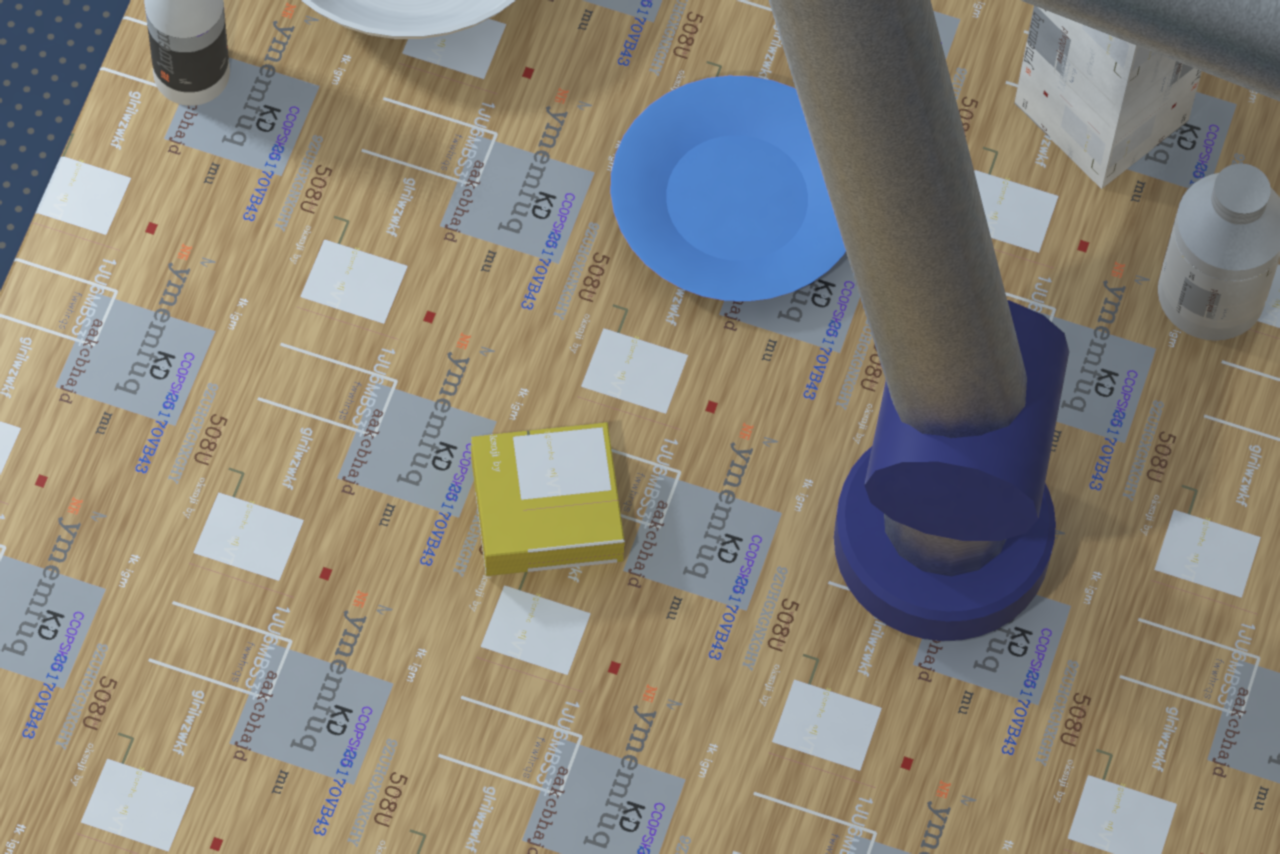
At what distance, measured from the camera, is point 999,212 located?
2.739 metres

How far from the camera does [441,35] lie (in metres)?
2.728

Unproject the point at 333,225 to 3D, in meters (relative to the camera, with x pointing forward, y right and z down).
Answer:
(2.723, -0.170, -0.112)

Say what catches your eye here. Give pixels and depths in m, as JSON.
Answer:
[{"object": "bottle", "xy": [1222, 254], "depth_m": 2.628}, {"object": "box", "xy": [547, 499], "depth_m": 2.625}]

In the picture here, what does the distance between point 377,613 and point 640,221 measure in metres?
0.271

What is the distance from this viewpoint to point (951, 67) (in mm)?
2778

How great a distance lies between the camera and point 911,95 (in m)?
2.183

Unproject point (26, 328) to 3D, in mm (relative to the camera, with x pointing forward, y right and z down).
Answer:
(2690, -336, -54)

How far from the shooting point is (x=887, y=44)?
214.2 centimetres

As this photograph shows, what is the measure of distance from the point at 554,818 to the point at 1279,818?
1.252 ft

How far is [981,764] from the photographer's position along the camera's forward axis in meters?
2.596

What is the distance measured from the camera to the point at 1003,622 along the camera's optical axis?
2622mm

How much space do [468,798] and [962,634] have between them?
0.277m

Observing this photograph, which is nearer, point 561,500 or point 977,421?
point 977,421

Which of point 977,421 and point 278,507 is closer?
point 977,421

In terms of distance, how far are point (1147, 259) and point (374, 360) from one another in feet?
1.419

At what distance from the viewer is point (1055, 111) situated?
2.731 metres
